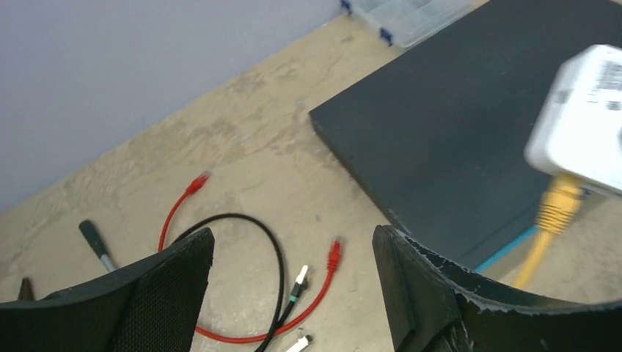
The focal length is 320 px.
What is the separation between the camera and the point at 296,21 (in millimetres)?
575

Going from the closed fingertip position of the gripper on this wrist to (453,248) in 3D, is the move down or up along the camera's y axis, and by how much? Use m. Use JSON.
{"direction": "down", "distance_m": 0.048}

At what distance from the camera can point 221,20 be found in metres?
0.507

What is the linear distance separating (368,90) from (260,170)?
19.5cm

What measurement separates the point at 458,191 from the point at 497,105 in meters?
0.133

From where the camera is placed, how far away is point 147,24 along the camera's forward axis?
457mm

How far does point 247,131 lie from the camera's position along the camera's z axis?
1.689 feet

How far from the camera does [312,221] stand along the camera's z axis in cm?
41.8

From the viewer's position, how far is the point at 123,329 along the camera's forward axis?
0.235 ft

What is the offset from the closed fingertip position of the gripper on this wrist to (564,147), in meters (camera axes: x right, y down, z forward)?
(0.143, -0.042, 0.021)

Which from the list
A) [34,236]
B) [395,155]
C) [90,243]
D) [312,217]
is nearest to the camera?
[395,155]

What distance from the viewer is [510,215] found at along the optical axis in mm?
330

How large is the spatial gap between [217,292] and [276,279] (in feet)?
0.256

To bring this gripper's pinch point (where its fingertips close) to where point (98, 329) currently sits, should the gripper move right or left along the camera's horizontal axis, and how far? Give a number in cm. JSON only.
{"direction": "left", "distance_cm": 3.6}

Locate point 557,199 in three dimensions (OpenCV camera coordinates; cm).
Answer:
(13.5, 1.1, 17.4)

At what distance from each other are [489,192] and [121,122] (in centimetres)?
57.2

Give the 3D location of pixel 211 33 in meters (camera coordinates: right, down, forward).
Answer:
(-0.171, -0.238, 0.513)

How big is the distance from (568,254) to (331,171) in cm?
29.2

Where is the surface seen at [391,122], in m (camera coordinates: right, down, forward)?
(0.099, -0.074, 0.413)

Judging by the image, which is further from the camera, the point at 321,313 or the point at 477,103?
the point at 477,103

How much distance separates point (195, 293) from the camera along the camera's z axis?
11.5 centimetres

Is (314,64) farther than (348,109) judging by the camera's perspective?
Yes

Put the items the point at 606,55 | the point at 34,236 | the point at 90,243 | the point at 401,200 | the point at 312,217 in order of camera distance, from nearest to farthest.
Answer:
the point at 606,55 → the point at 401,200 → the point at 312,217 → the point at 90,243 → the point at 34,236

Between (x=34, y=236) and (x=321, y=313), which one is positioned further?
(x=34, y=236)

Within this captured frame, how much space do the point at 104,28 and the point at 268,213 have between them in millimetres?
344

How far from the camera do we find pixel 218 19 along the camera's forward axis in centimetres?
50.4

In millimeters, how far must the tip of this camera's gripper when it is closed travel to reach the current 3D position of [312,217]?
274
